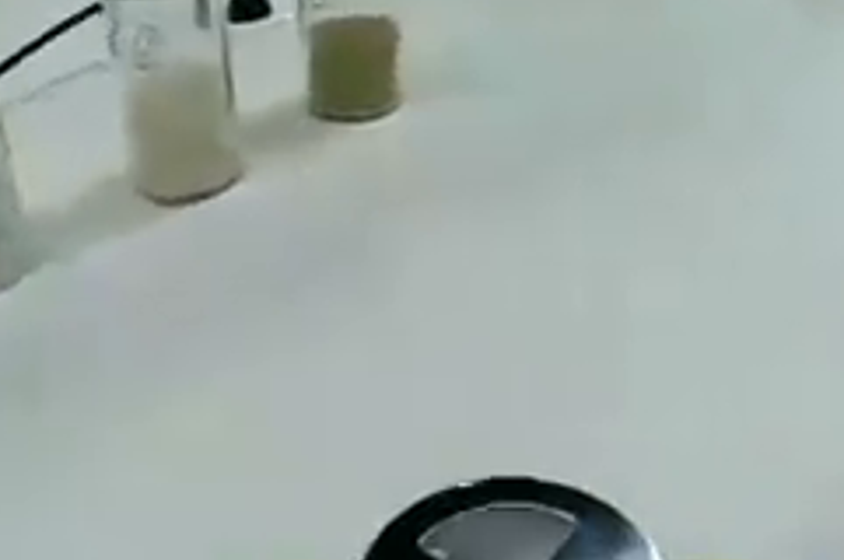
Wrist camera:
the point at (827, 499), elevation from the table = 0.0 cm.
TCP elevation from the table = 5.7 cm.
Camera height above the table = 17.1 cm.
